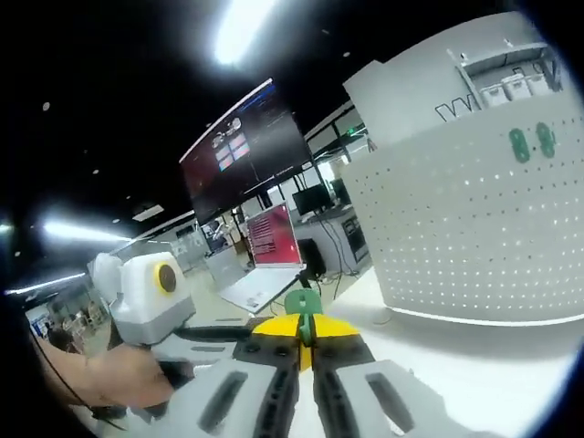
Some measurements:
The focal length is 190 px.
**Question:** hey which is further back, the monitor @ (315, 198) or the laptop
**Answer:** the monitor

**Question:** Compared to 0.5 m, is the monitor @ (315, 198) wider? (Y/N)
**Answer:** N

